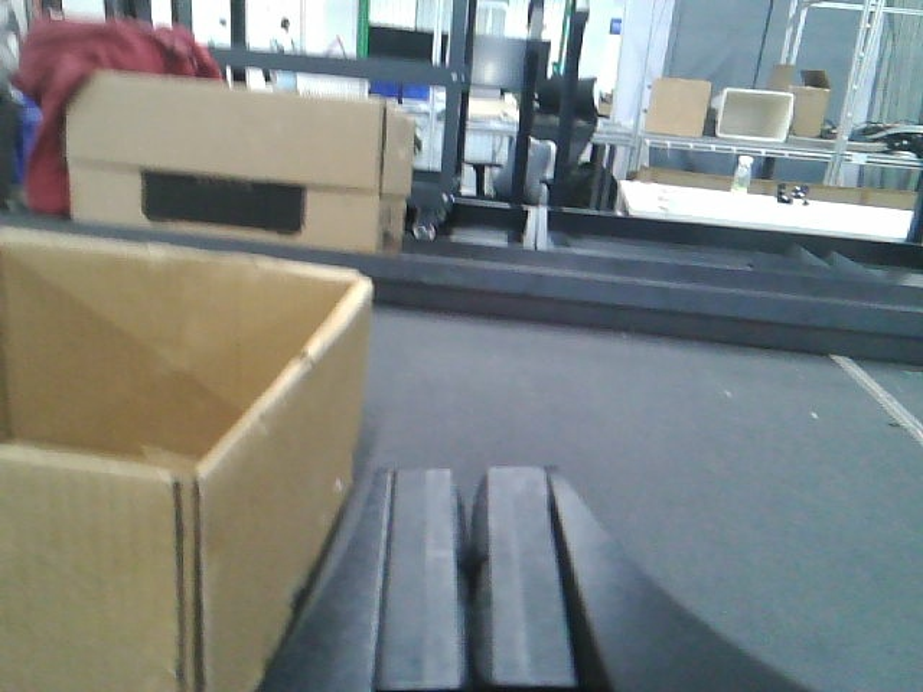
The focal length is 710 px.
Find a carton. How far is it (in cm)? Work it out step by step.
Position in the image: (168, 152)
Edge pixels: (66, 142), (410, 179)
Size in the image = sqrt((410 - 66)^2 + (179 - 142)^2) = 346 px
Physical size: about 51.3 cm
Distance from the camera = focal length * physical size / size in the image = 710 * 51.3 / 346 = 105.3 cm
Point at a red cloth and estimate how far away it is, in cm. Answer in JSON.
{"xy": [62, 51], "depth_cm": 108.6}
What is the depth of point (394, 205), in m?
1.16
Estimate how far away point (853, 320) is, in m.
0.99
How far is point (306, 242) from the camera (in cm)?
110.6
